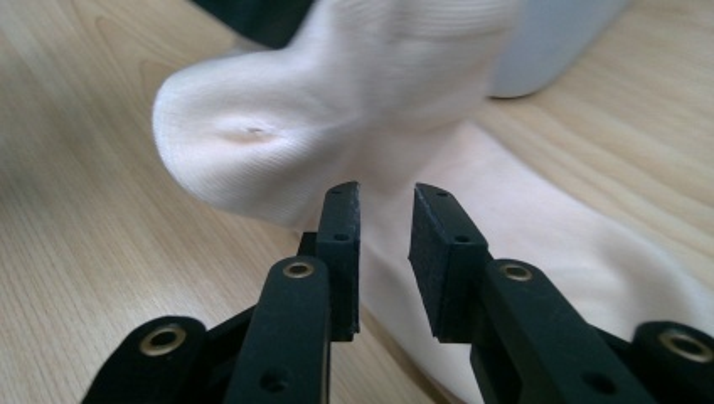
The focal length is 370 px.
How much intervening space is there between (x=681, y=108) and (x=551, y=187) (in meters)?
0.076

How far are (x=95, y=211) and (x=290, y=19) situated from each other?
11.9 cm

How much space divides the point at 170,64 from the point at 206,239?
0.355 feet

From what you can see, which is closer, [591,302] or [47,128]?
[591,302]

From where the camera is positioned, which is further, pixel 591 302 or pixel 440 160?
pixel 440 160

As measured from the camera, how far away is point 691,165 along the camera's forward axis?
0.142 m

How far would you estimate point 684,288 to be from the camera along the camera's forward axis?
0.119 meters

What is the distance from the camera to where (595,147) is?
149 millimetres

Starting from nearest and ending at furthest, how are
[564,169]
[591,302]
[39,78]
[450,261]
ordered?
[450,261] < [591,302] < [564,169] < [39,78]

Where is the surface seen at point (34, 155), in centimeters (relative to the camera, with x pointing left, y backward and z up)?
(14.5, -16.3, 2.1)

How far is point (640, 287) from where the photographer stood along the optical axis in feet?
0.393

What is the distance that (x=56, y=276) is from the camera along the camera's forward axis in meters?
0.133

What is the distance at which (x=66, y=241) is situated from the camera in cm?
14.0

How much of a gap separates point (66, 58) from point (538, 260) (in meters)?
0.251

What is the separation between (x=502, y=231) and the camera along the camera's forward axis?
0.132 meters

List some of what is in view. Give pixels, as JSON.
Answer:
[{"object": "pale sock", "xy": [337, 108]}]

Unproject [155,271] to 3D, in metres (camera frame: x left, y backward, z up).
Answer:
(0.072, -0.132, -0.025)

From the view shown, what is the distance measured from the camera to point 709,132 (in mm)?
150
